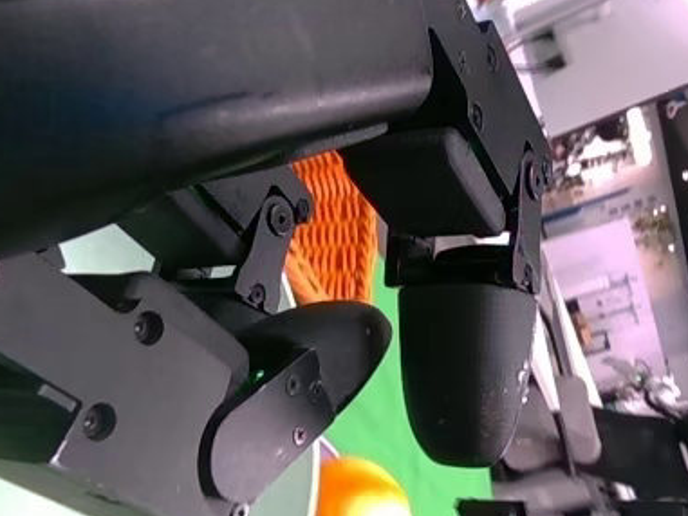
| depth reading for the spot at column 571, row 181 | 4.485 m |
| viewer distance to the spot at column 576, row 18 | 1.453 m |
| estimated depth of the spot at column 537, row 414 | 1.830 m |
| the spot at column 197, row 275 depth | 0.139 m |
